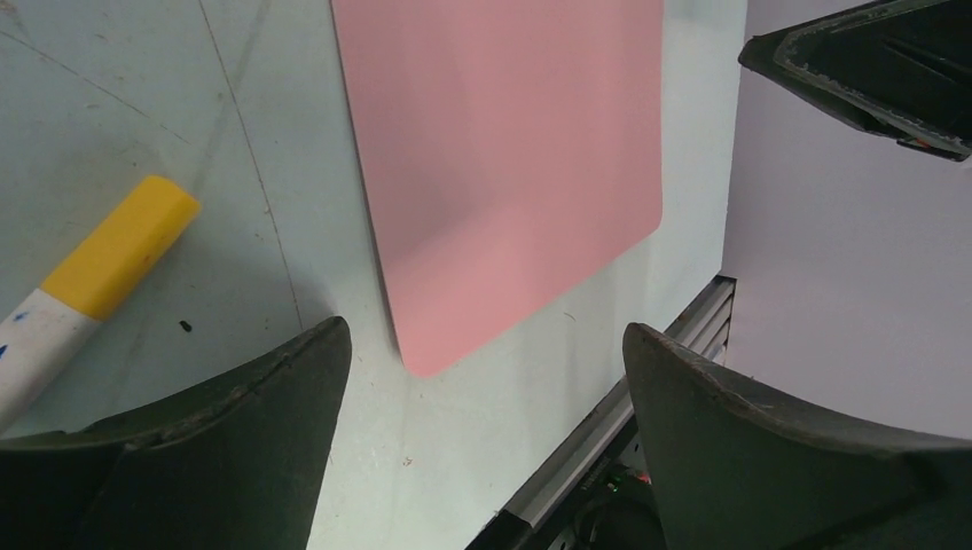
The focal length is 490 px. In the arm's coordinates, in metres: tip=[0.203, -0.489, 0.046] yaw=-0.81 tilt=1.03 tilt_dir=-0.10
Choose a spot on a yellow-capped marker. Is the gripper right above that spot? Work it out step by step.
Yellow-capped marker: pixel (45, 331)
Going straight down, the gripper lands at: (407, 311)
Gap right in the picture ≈ -0.093 m
Gap up in the picture ≈ 0.025 m, ignoring height (the point only appears below the landing spot because of the viewpoint)
Picture right, in the arm's axes = (cos(yaw), sin(yaw)) = (cos(-0.81), sin(-0.81)) = (0.689, -0.724)
Picture up, in the arm's axes = (-sin(yaw), cos(yaw)) = (0.724, 0.689)
Move = gap right × picture right + gap up × picture up = -0.093 × (0.689, -0.724) + 0.025 × (0.724, 0.689) = (-0.046, 0.085) m
New position = tip + move = (0.203, -0.489) + (-0.046, 0.085) = (0.157, -0.404) m
Length of the move = √((-0.046)² + 0.085²) = 0.097 m
Lined up (within 0.02 m)? 0.097 ≥ 0.02, so no
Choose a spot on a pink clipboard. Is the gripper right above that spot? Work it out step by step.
Pink clipboard: pixel (504, 88)
Going straight down, the gripper lands at: (407, 311)
Gap right in the picture ≈ 0.053 m
Gap up in the picture ≈ 0.075 m
Picture right, in the arm's axes = (cos(yaw), sin(yaw)) = (cos(-0.81), sin(-0.81)) = (0.689, -0.724)
Picture up, in the arm's axes = (-sin(yaw), cos(yaw)) = (0.724, 0.689)
Move = gap right × picture right + gap up × picture up = 0.053 × (0.689, -0.724) + 0.075 × (0.724, 0.689) = (0.091, 0.013) m
New position = tip + move = (0.203, -0.489) + (0.091, 0.013) = (0.294, -0.476) m
Length of the move = √(0.091² + 0.013²) = 0.092 m
Lined up (within 0.02 m)? 0.092 ≥ 0.02, so no
